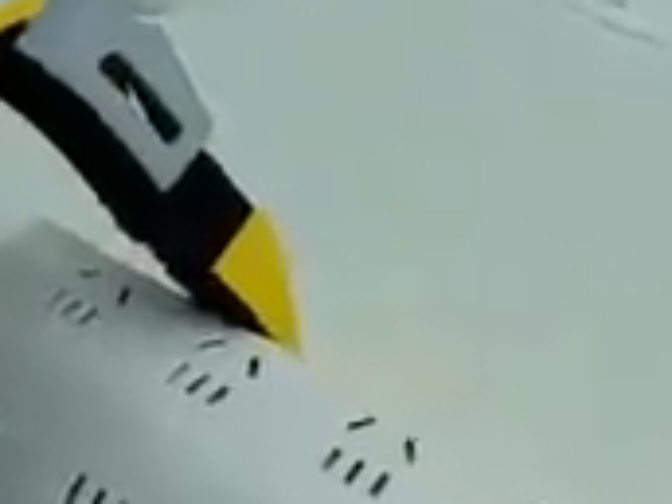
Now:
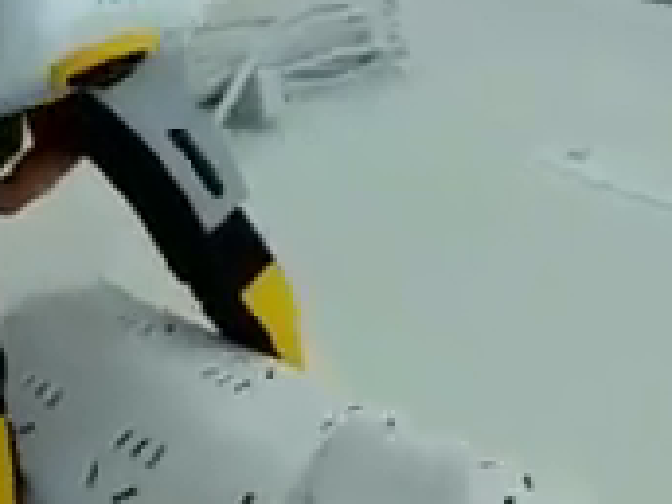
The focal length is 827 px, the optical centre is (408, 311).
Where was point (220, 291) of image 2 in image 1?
[186, 260]
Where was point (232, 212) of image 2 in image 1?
[193, 159]
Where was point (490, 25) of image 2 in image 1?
out of view
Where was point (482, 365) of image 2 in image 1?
[510, 296]
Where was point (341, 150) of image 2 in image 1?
out of view
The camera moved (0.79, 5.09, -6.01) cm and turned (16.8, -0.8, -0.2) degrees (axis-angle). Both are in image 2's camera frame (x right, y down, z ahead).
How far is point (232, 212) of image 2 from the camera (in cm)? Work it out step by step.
In image 1: (193, 159)
Lens distortion: too large to triangulate
Estimated depth ≈ 25.9 cm
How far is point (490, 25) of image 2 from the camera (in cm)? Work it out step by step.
In image 1: out of view, so can't triangulate
Estimated depth ≈ 76.6 cm
